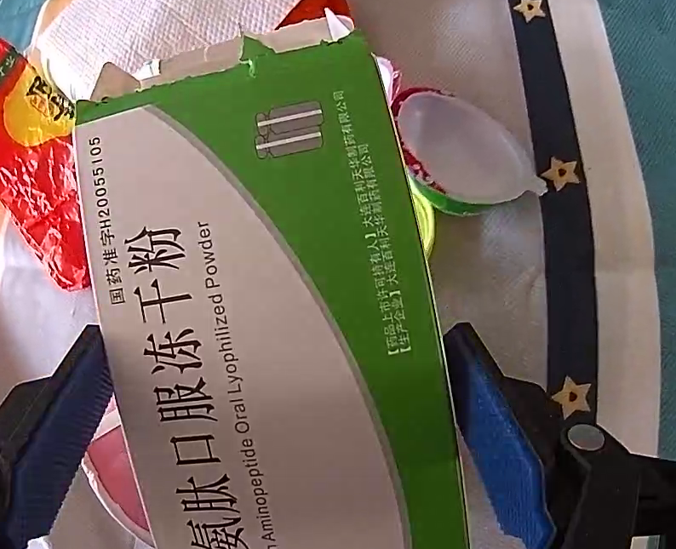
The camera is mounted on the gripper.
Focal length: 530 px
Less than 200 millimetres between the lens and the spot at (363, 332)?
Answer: yes
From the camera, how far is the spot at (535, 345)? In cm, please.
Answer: The camera is 19.1 centimetres from the spot at (535, 345).
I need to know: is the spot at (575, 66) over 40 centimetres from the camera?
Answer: no
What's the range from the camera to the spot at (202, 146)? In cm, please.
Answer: 10.6 centimetres, roughly.
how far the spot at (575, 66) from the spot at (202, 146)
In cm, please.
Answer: It comes to 18.9 centimetres.
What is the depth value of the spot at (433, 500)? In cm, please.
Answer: Roughly 10.5 centimetres.
